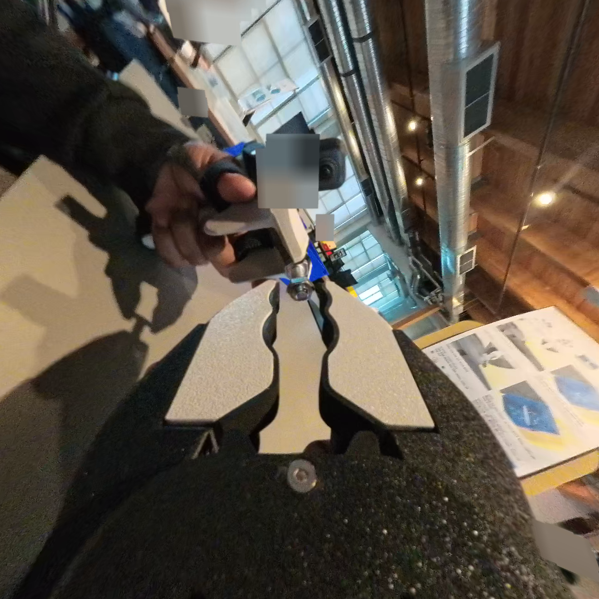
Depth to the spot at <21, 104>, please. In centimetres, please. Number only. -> 18
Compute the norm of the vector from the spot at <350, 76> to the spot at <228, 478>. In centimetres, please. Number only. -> 617
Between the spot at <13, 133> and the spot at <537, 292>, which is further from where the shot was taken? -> spot at <537, 292>
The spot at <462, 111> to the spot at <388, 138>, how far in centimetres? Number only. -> 281
